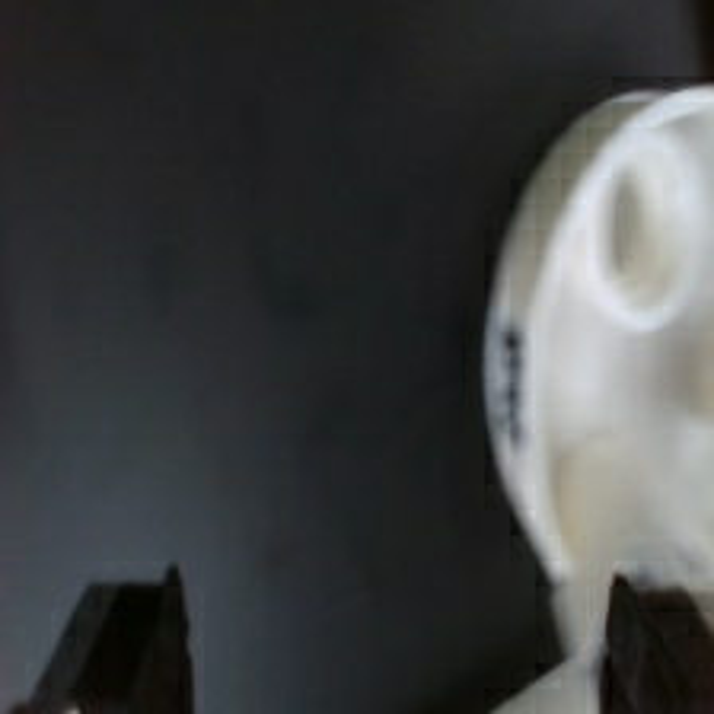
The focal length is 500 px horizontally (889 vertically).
Prompt: Find the distance between the spot at pixel [527, 202] and the camera. Answer in mm. Reply in plain English.
Response: The spot at pixel [527, 202] lies at roughly 167 millimetres from the camera.

Prompt: Where along the depth axis is the spot at pixel [7, 387], counting from the camera in mm? Reply in plain English.
Response: From where the picture was taken, the spot at pixel [7, 387] is about 161 millimetres away.

Prompt: Given 80 millimetres, is the spot at pixel [157, 393] nearer the camera than that?
Response: no

Prompt: What depth does the camera see the spot at pixel [511, 508] at in mm? Reply in plain English.
Response: In this image, the depth of the spot at pixel [511, 508] is roughly 182 millimetres.

Prompt: Let me know the depth of the spot at pixel [211, 183]. Answer in mm. Reply in plain English.
Response: The camera sees the spot at pixel [211, 183] at a depth of 158 millimetres.

Prompt: 400 millimetres: is the spot at pixel [285, 377] farther than that from the camera?
Response: no

